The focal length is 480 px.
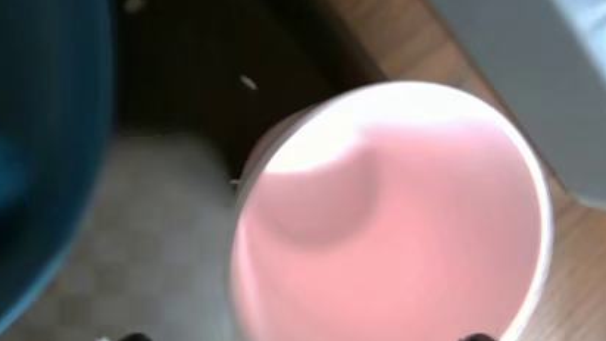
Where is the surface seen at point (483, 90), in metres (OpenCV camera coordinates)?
(0.073, -0.032, 0.193)

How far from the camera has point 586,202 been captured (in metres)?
0.202

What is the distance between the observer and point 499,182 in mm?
115

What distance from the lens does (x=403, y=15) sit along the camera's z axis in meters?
0.182

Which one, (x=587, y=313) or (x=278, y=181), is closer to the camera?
(x=278, y=181)

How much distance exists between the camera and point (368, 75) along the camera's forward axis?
18.2 cm

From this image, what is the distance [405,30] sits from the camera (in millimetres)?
183

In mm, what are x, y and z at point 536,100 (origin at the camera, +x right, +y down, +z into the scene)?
(86, -26, 176)

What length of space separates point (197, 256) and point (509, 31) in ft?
0.447

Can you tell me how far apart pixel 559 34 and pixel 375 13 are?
0.064m

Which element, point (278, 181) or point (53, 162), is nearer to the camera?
point (53, 162)

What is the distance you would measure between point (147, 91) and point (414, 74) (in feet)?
0.325

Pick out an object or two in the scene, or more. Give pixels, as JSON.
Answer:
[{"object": "pink-inside cup", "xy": [394, 241]}]

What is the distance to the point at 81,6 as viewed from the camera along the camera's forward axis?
0.131 m

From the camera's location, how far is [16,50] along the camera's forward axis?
15.7cm

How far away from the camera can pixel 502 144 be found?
4.23 inches

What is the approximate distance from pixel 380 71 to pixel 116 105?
0.096 meters

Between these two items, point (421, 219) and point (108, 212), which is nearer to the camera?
point (421, 219)
